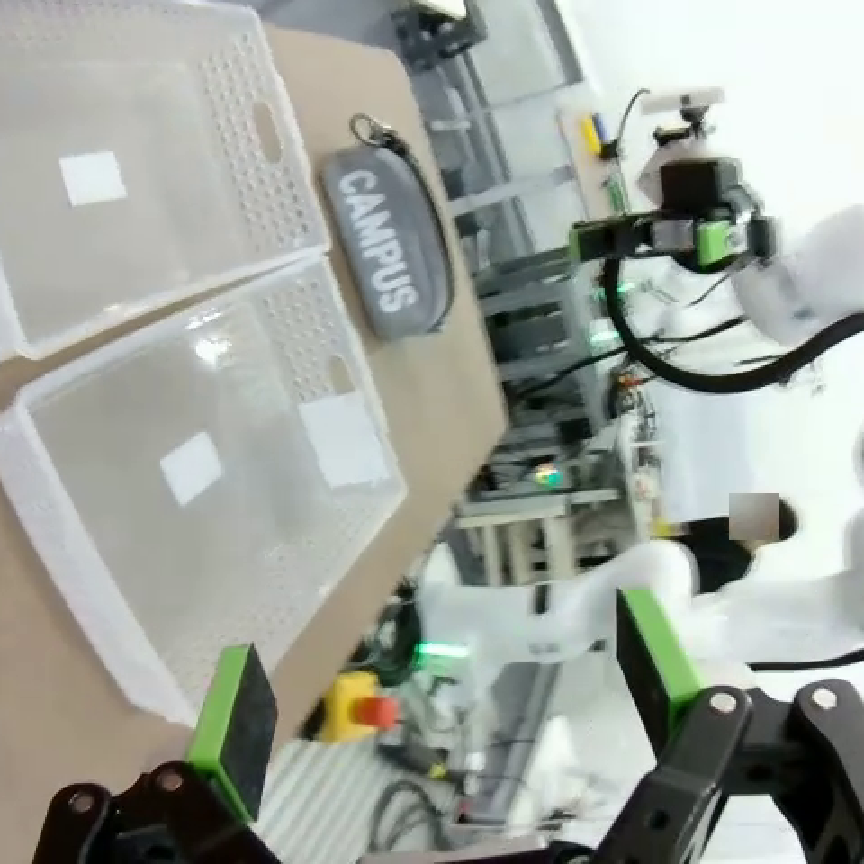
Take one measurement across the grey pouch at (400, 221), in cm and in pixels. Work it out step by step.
Real span ≈ 10.1 cm
Endpoints: (342, 242), (435, 209)
Span in pixels = √((435 - 342)² + (242 - 209)²) = 99 px
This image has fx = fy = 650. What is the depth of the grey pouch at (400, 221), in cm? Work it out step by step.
Depth = focal length × real span / span in pixels = 650 × 10.1 / 99 = 66.3 cm
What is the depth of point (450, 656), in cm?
87.7
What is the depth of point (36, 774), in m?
0.286
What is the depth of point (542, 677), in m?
3.447
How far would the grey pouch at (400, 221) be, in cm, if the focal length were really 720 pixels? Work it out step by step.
Depth = focal length × real span / span in pixels = 720 × 10.1 / 99 = 73.5 cm
